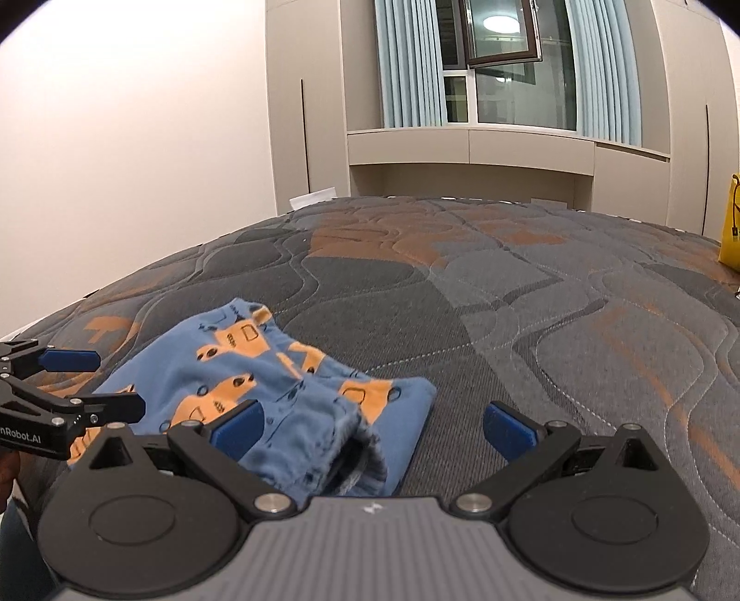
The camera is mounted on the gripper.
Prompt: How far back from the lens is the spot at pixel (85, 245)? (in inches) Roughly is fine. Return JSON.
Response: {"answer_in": 42}

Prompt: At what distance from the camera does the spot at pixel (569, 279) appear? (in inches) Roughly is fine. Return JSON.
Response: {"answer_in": 18}

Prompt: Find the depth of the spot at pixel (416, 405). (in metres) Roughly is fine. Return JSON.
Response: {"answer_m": 0.20}

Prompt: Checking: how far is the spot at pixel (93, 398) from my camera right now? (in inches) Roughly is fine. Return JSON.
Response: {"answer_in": 5}

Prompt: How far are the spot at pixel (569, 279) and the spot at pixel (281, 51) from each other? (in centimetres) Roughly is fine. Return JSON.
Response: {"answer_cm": 219}

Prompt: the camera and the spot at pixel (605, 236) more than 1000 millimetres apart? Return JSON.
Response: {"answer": false}

